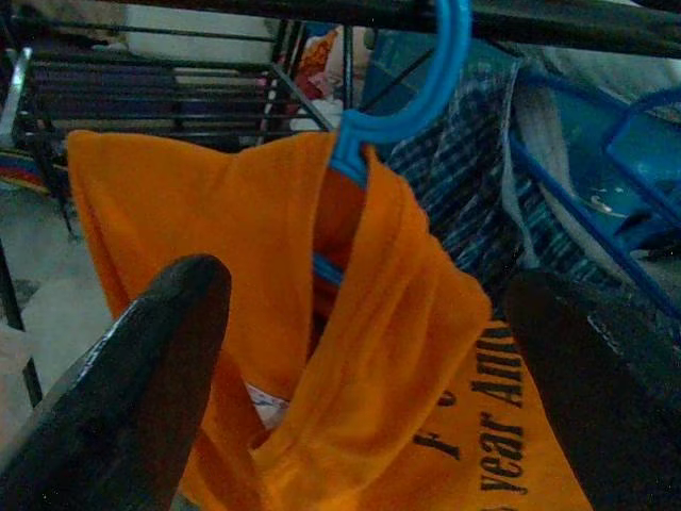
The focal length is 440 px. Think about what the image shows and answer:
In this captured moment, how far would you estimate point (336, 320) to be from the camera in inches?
6.56

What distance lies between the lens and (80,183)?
0.175 meters

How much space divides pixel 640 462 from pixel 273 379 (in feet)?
0.512

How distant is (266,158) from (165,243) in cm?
5.7

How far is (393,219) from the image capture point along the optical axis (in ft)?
0.516

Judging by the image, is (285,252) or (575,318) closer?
(575,318)

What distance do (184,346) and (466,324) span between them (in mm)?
126

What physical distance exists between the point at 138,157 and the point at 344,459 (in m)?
0.154

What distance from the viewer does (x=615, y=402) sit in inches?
2.60

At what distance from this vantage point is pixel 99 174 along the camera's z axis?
0.175m

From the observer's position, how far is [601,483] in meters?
0.070

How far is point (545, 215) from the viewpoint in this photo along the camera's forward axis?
0.269 meters

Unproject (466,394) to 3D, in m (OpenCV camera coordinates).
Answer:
(0.057, 0.066, 0.206)

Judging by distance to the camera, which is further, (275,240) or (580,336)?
(275,240)

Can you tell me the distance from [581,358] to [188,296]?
0.226ft

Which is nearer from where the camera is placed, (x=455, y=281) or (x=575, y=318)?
(x=575, y=318)

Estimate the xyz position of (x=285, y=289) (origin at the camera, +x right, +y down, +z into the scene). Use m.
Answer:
(-0.025, 0.014, 0.177)

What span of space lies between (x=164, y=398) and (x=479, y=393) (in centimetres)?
17.0

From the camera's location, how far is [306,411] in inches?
7.03

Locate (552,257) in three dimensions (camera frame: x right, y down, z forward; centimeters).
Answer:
(12.7, 0.1, 26.8)

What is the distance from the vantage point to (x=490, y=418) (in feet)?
0.669
